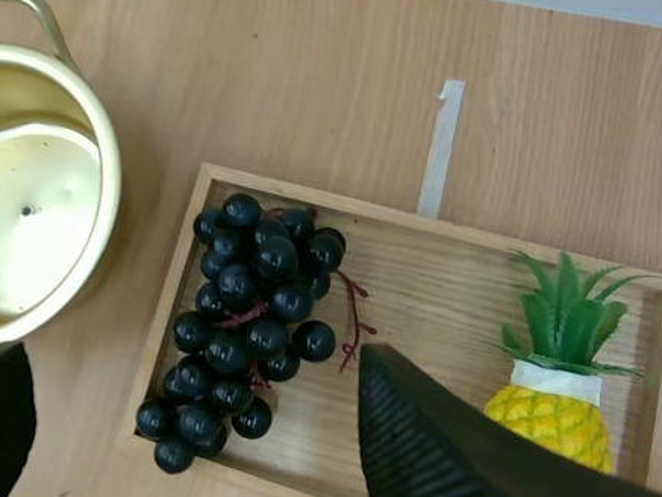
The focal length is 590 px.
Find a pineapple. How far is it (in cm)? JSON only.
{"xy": [549, 402], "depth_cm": 25.6}
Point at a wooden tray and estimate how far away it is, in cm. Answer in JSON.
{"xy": [437, 278], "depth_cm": 32.2}
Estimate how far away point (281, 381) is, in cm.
29.3
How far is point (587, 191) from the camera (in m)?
0.330
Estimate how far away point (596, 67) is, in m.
0.346
